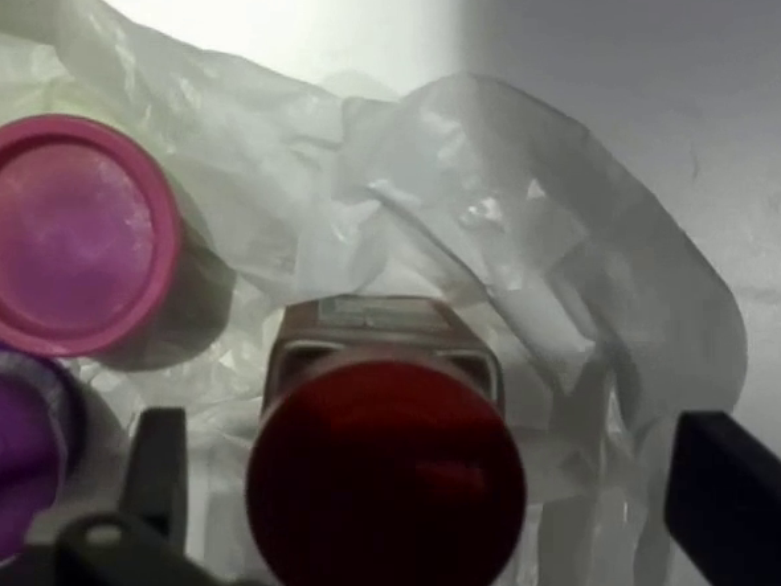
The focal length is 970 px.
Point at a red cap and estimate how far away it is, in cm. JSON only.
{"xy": [384, 470], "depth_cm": 14.9}
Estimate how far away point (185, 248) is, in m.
0.25
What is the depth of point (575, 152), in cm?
19.8
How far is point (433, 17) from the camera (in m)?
0.24
